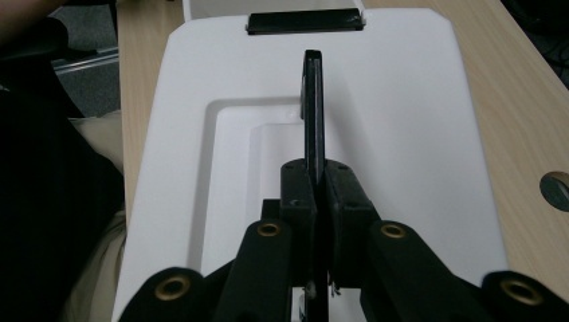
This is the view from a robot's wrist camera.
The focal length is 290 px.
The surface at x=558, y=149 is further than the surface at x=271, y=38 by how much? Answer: Close to 0.184 metres.
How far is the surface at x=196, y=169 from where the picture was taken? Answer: Looks like 0.147 metres.
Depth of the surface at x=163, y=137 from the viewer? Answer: The depth is 0.160 metres.
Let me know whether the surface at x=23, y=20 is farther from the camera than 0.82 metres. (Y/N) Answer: N
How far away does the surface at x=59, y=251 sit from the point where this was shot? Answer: 0.384 metres.
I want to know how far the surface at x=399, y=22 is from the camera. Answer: Roughly 0.171 metres from the viewpoint.
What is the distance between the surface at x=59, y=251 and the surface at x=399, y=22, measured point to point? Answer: About 0.470 metres.
